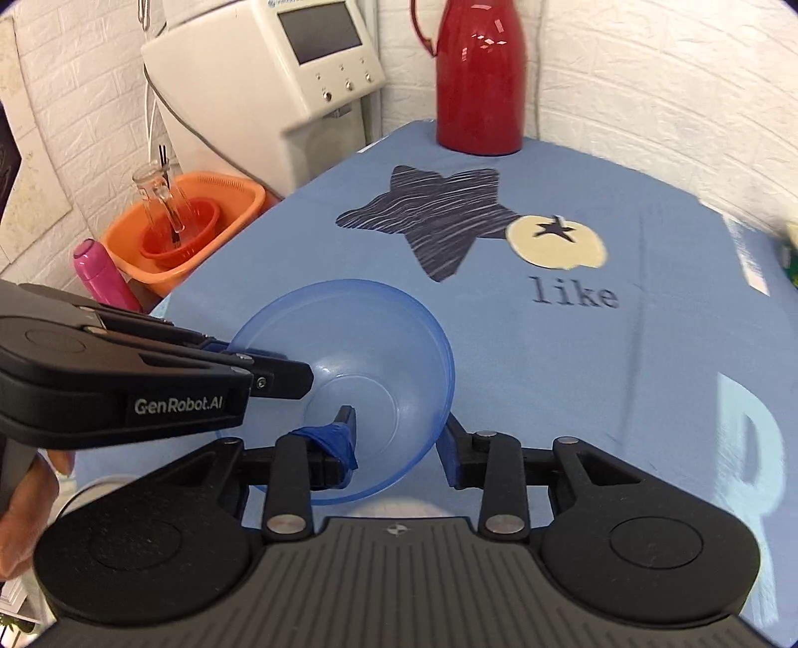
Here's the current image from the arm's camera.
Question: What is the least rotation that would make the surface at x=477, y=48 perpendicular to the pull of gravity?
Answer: 80 degrees

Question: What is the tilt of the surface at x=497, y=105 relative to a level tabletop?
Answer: 83 degrees

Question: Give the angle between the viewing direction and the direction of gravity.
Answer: 40 degrees

